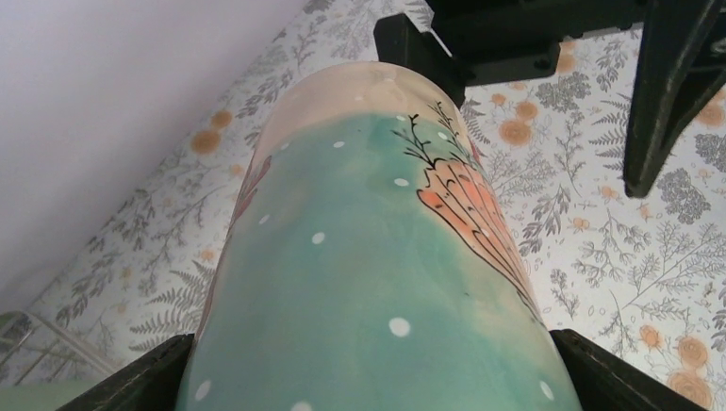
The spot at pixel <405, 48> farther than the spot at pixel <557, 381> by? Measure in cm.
11.9cm.
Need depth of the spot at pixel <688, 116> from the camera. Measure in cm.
Roughly 14.6cm.
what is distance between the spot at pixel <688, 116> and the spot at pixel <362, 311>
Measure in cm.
Close to 15.3cm.
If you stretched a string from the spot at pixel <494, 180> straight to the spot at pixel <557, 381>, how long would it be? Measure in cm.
Around 45.2cm, point to point.
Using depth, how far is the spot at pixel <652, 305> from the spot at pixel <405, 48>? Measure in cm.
Close to 40.9cm.
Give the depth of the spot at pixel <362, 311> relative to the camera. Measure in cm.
Roughly 6.2cm from the viewpoint.
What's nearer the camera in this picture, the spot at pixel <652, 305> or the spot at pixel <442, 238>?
That would be the spot at pixel <442, 238>.
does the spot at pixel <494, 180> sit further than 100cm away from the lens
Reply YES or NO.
NO.
